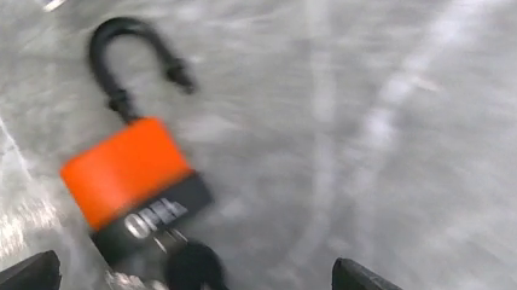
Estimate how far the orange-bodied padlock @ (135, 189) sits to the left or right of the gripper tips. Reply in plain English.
0.9 in to the left to line up with the orange-bodied padlock @ (135, 189).
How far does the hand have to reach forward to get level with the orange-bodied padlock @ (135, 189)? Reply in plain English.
Close to 1.2 in.
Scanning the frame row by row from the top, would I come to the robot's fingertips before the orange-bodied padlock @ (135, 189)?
No.
